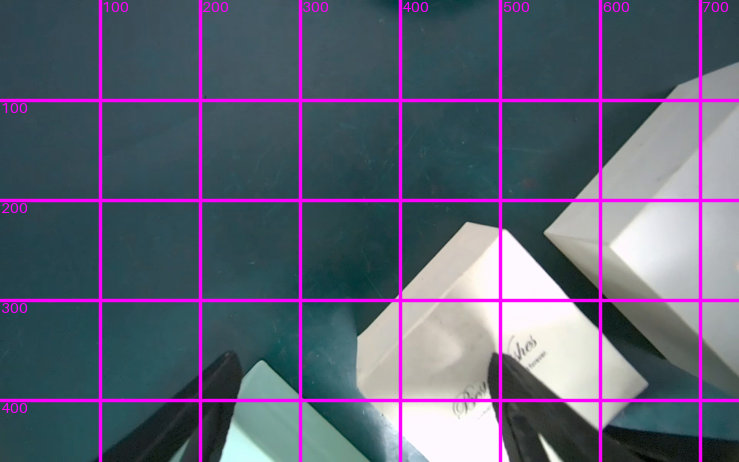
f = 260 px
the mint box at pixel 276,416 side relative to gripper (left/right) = left
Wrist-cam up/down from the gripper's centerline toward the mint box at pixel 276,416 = down
